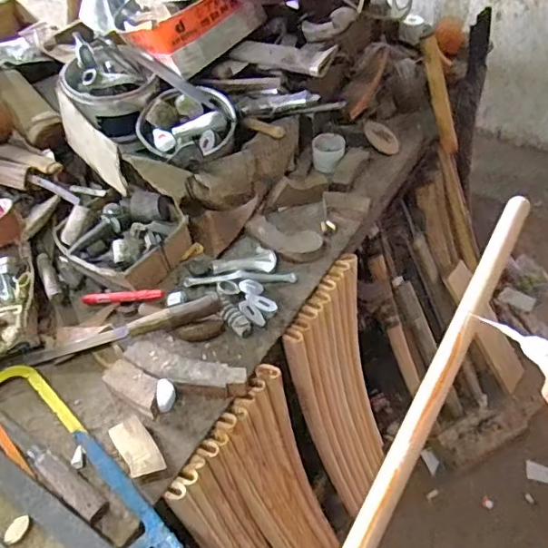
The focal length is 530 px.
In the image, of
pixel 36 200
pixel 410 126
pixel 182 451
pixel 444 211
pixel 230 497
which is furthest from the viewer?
pixel 444 211

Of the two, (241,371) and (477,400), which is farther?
(477,400)

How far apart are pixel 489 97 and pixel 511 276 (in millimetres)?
837

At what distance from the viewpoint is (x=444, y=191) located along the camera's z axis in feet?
4.402

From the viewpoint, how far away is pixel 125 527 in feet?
2.121

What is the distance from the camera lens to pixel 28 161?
1.000m

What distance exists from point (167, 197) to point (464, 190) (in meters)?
0.800

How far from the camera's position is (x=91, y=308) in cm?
89.1

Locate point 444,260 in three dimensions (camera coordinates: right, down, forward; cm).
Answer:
(44.8, -3.5, 139.3)

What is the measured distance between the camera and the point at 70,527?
63.9 centimetres

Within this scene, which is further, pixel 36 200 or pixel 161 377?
pixel 36 200

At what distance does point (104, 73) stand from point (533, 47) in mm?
1723

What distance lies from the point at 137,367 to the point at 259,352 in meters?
0.182

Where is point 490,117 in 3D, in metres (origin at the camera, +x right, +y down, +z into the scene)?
(0.913, -0.661, 2.232)

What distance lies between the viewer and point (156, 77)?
1.003 metres

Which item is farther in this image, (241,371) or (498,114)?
(498,114)

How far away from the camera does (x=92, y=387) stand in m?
0.782

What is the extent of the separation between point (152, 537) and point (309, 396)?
0.414 metres

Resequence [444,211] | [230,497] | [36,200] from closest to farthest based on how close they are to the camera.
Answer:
[230,497] → [36,200] → [444,211]

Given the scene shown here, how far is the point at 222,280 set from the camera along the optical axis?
87.7cm

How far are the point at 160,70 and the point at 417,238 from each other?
75.4 cm

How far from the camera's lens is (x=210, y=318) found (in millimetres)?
841

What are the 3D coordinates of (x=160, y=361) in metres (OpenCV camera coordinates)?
(-0.165, 0.127, 0.767)
